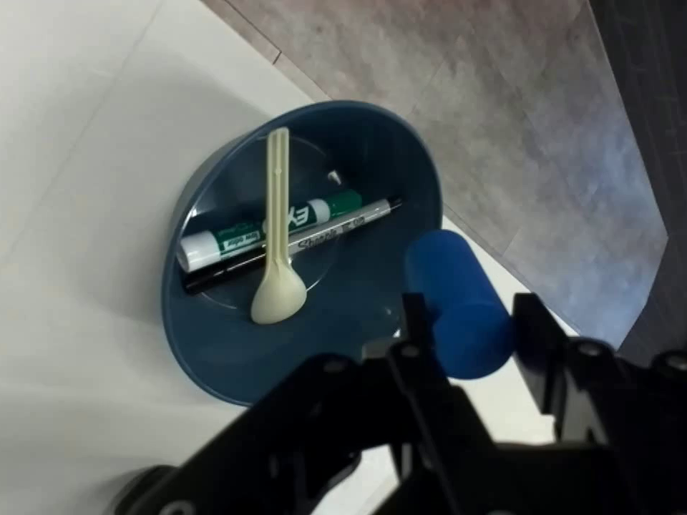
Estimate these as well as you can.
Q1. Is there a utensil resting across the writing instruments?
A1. Yes, a utensil is resting across them.

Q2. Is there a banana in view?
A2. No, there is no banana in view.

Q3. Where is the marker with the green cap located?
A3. Inside the bowl, under the spoon.

Q4. I'm trying to figure out if the pale spoon located at (280, 290) or the surface at (162, 103) is closer to the camera. Which?
A4. The surface at (162, 103).

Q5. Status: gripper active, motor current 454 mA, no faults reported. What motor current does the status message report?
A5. 454 mA

Q6. Taking the surface at (51, 410) as the closer one, how much farther is the surface at (653, 63)? Round it.
A6. Around 68 inches.

